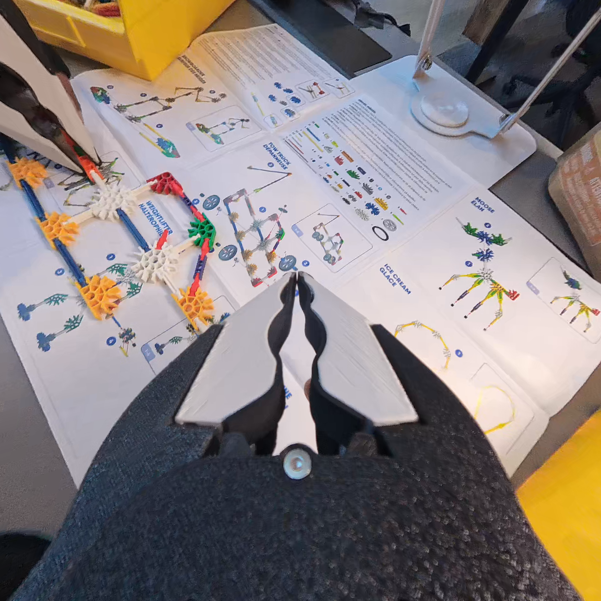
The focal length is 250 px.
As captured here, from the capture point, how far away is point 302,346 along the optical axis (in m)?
0.205

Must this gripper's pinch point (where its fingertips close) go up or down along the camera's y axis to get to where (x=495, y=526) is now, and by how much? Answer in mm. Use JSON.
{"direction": "down", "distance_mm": 56}

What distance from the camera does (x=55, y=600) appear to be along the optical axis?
36 mm

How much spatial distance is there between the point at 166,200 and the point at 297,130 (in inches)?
6.69

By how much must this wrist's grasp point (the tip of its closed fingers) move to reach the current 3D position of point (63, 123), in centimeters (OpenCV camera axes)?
(-20.6, -13.9, 6.7)

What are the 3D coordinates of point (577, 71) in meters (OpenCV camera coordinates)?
(1.853, -1.529, 1.684)

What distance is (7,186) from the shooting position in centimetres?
22.9

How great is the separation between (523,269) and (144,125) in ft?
1.369

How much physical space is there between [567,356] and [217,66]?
1.611 feet

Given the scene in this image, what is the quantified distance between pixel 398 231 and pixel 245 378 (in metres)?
0.235

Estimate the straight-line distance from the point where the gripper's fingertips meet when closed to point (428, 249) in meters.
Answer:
0.165

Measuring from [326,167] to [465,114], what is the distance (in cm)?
20.7

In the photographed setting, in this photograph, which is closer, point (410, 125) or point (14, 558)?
point (14, 558)

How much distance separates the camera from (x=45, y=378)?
178mm

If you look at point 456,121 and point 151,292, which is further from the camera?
point 456,121

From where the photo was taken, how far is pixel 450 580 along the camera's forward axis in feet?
0.125

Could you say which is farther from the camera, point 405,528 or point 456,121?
point 456,121

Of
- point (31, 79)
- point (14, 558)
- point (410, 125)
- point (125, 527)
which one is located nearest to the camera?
point (125, 527)

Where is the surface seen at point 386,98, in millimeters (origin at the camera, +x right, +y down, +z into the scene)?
(112, -264, 328)

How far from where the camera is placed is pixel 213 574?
1.52 inches

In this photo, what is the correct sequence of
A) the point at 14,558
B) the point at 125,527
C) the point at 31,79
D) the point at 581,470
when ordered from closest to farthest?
1. the point at 125,527
2. the point at 14,558
3. the point at 581,470
4. the point at 31,79

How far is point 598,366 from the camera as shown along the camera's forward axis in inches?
8.77

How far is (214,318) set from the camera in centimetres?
20.6

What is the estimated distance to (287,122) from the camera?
11.71 inches

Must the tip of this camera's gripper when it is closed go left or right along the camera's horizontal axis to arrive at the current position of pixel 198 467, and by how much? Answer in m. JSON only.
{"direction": "left", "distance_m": 0.021}

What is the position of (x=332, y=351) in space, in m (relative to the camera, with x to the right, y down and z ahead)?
(0.011, 0.017, 0.084)

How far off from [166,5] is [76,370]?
0.381 meters
